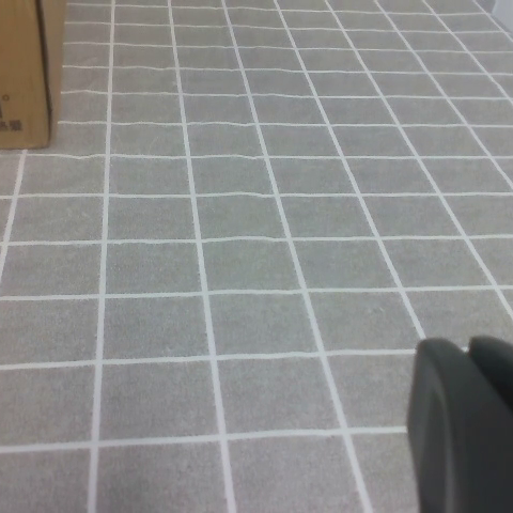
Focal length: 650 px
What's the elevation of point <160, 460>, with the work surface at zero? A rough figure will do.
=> about 0mm
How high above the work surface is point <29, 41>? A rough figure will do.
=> about 72mm
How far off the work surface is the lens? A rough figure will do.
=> about 218mm
